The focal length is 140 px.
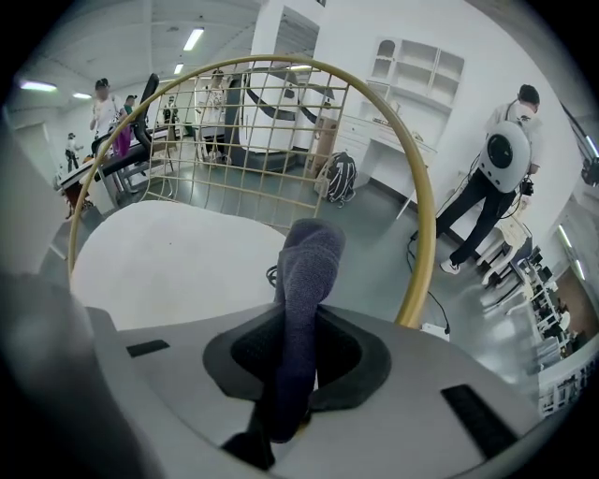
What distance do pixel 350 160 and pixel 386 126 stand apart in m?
0.521

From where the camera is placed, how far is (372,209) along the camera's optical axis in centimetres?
132.6

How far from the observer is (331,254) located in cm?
9.3

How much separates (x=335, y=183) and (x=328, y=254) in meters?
1.134

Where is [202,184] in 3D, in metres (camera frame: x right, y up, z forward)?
(-0.936, 0.481, 1.160)

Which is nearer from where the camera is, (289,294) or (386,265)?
(289,294)

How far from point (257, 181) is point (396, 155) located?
1685 mm

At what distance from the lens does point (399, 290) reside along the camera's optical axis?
0.725 m

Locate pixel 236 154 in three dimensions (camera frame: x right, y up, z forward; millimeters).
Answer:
(-708, 882, 1364)

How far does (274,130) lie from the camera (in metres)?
1.156

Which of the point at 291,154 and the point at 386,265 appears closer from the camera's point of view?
the point at 386,265

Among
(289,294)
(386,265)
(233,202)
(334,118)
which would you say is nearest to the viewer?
(289,294)

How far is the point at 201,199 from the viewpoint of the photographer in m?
1.020

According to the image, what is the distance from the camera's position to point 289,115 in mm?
1204

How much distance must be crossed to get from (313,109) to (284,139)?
0.565 metres

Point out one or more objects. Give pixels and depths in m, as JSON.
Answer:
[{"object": "dark blue-grey cloth", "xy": [304, 281], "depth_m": 0.079}]

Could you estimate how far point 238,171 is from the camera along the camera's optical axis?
1.420 meters

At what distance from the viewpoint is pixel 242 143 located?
124.2 cm
